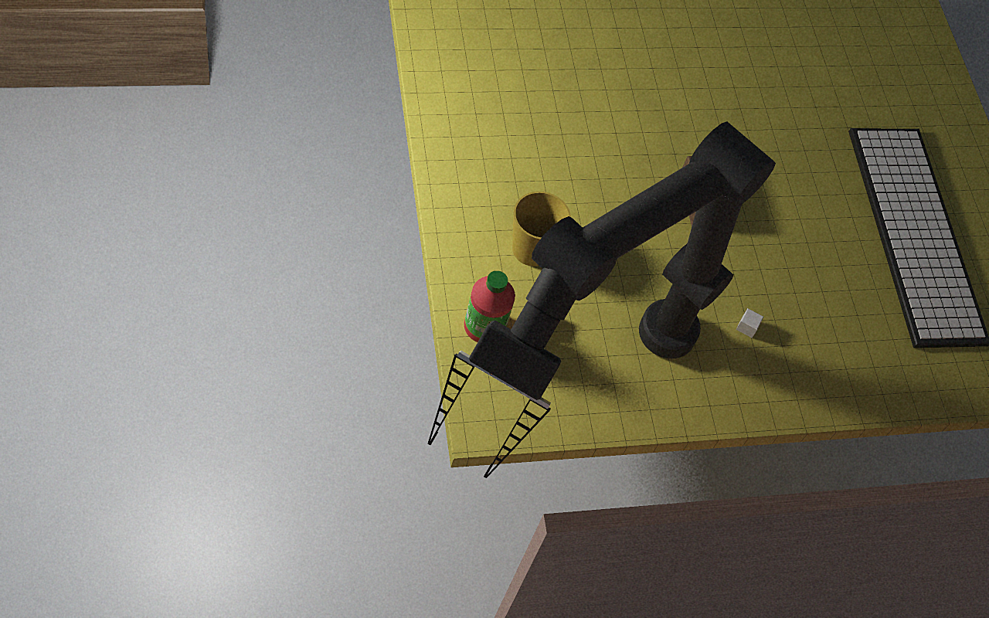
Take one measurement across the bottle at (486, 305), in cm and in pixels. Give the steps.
Actual size ≈ 6.2 cm
Edge pixels: (469, 301), (510, 312)
Size in pixels = √((510 − 469)² + (312 − 301)²) = 42 px
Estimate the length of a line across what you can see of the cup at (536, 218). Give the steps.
Actual size ≈ 11.0 cm
Edge pixels: (513, 253), (553, 194)
Size in pixels = √((553 − 513)² + (253 − 194)²) = 71 px
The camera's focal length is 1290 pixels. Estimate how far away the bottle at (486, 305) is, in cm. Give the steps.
Depth = focal length × actual size ÷ size in pixels = 1290 × 6.2 ÷ 42 = 190.4 cm
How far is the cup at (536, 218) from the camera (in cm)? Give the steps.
Depth = focal length × actual size ÷ size in pixels = 1290 × 11.0 ÷ 71 = 199.9 cm
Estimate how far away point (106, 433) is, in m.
2.496
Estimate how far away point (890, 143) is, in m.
2.245
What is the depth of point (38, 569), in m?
2.344
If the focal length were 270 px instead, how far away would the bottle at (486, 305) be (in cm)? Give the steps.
Depth = focal length × actual size ÷ size in pixels = 270 × 6.2 ÷ 42 = 39.9 cm
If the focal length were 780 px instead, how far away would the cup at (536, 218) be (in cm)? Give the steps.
Depth = focal length × actual size ÷ size in pixels = 780 × 11.0 ÷ 71 = 120.8 cm
